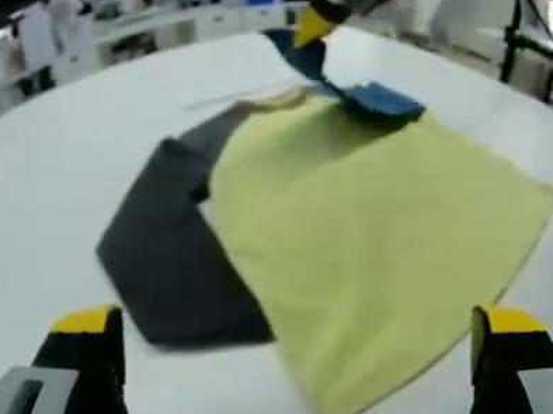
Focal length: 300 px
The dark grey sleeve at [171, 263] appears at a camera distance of 9.0 in.
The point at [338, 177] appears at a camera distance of 11.8 in.
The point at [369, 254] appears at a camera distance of 8.9 in.
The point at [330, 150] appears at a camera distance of 13.3 in.
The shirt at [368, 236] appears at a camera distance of 9.5 in.
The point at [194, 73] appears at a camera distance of 24.5 in.
